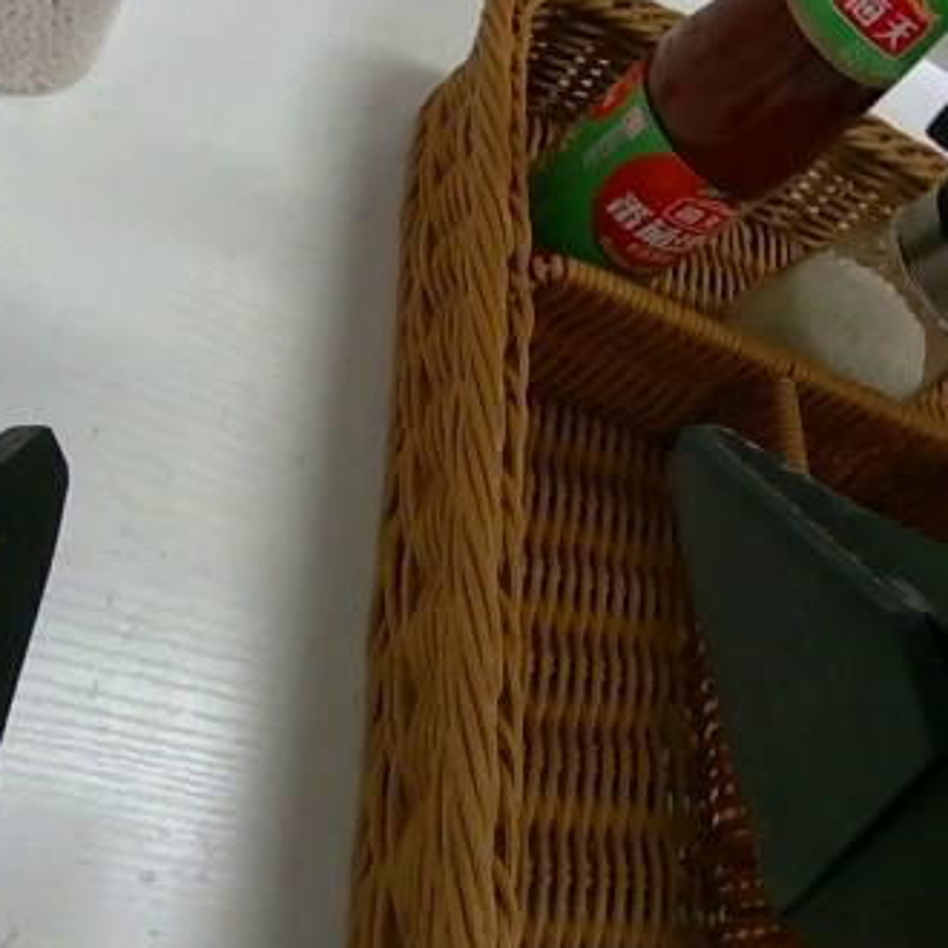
<question>How far to go forward till I'm level with the red sauce bottle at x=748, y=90? Round it.</question>
<answer>14 centimetres</answer>
<question>What's the distance between the gripper's fingertips and the wicker tray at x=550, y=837? Round it.</question>
<answer>17 centimetres</answer>
<question>how much to nudge the hand left or right for the red sauce bottle
Round it.</question>
<answer>right 9 centimetres</answer>
